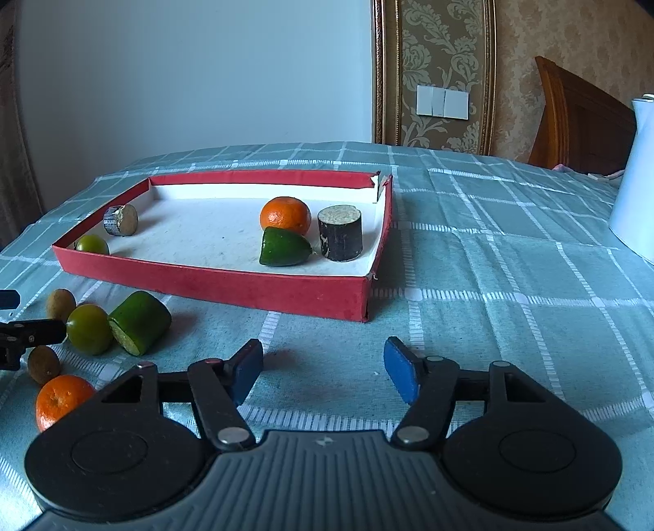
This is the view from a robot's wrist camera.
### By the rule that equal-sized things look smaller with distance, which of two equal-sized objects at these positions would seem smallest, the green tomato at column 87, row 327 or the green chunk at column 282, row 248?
the green chunk

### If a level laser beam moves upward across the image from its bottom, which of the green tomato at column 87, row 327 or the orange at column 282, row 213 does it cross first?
the green tomato

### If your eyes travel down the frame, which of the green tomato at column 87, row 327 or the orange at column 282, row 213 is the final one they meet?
the green tomato

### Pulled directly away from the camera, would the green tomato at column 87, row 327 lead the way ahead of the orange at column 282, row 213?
no

